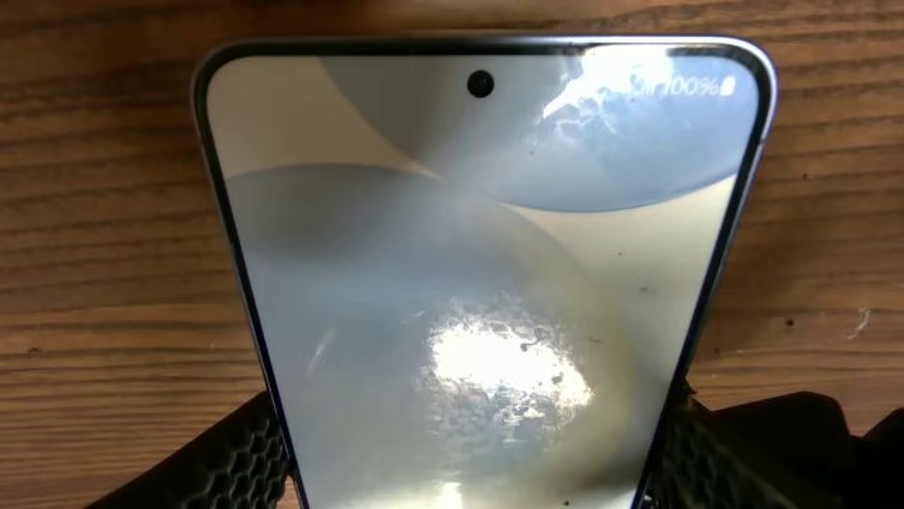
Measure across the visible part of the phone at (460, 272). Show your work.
Physical span ~ 7.4 cm
Endpoints: (238, 272), (719, 272)
Span in the image = 719 - 238 = 481 px
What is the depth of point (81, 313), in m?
0.117
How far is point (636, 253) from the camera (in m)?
0.068
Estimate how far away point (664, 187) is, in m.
0.063
